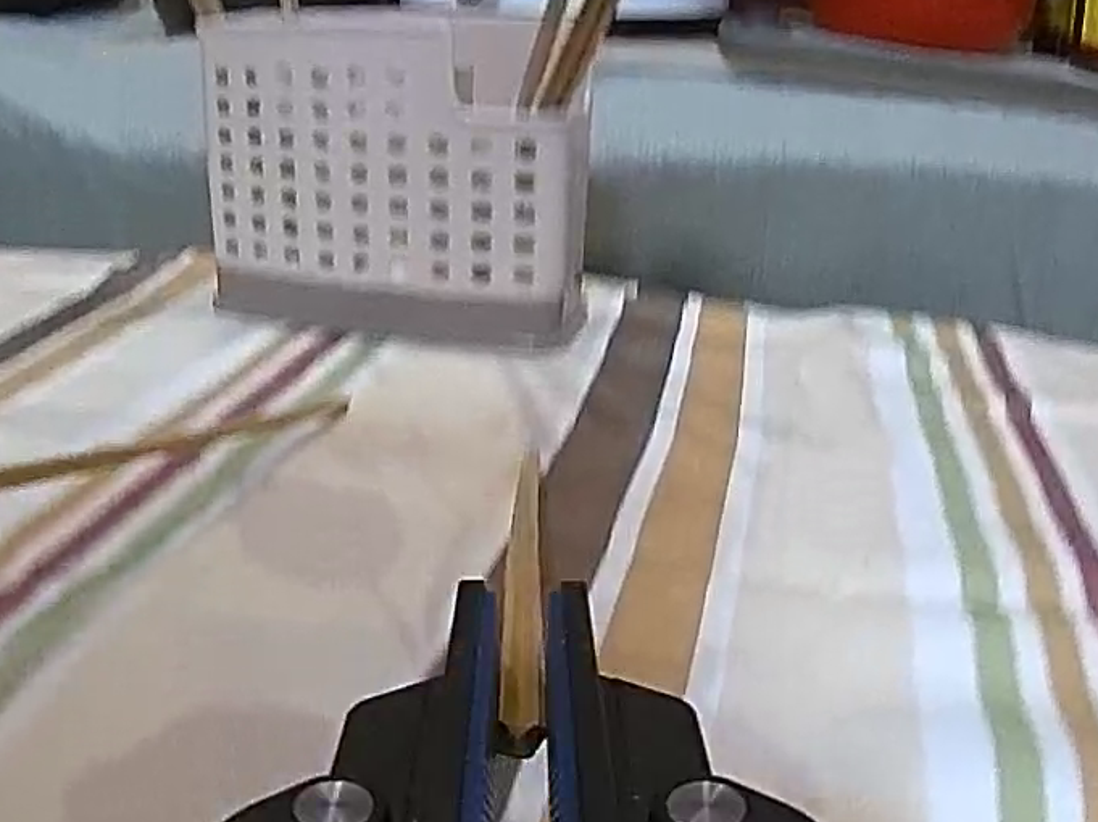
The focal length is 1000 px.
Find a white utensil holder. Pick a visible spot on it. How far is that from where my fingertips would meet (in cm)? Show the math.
Where the fingertips would meet: pixel (531, 641), depth ≈ 12.9 cm
White utensil holder: pixel (382, 189), depth ≈ 44.2 cm
Forward = object depth - fingertip depth = 44.2 - 12.9 = 31.3 cm
Right of the fingertips ≈ -6.5 cm
Down from the fingertips ≈ -11.7 cm
Distance = sqrt(forward^2 + right^2 + down^2) = sqrt(31.3^2 + (-6.5)^2 + (-11.7)^2) = 34.0 cm
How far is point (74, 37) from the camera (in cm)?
77.4
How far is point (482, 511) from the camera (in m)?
0.322
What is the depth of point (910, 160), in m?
0.536
